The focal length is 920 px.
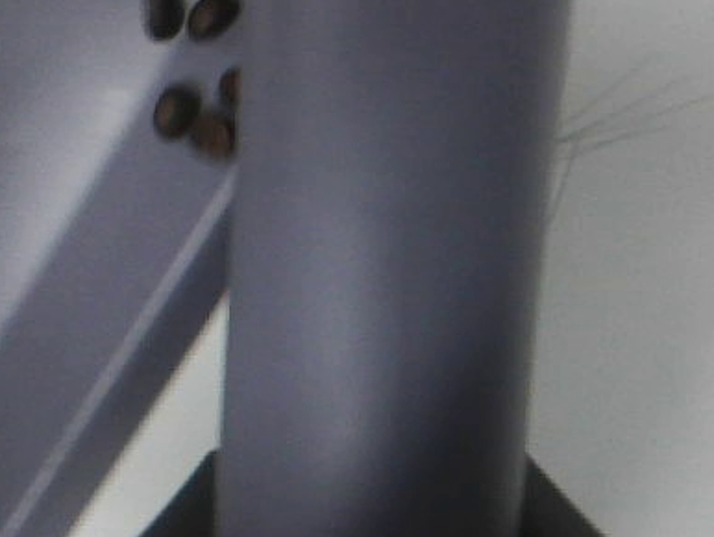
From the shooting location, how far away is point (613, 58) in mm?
159

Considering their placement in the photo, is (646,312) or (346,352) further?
(646,312)

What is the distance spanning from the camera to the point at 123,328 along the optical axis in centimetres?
17.0

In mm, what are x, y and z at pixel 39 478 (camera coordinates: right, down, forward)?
(-60, 40, 176)

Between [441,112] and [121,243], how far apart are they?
0.323ft

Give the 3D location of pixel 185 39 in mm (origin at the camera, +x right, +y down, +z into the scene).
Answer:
(-30, -40, 161)

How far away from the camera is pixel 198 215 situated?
166 millimetres

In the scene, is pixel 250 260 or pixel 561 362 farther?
pixel 561 362

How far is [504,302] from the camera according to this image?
0.088 metres

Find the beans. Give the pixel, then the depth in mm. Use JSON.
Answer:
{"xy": [211, 13], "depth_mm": 159}

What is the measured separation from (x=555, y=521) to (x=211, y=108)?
9.8 centimetres

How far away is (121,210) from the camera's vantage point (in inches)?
6.55

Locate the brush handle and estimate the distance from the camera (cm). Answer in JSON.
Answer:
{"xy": [398, 271], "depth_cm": 8.3}

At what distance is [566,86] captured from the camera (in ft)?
0.526

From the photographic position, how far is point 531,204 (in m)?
0.090

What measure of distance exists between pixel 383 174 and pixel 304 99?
1.0 centimetres

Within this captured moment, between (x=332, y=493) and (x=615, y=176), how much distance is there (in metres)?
0.099

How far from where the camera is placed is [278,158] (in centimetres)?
8.5
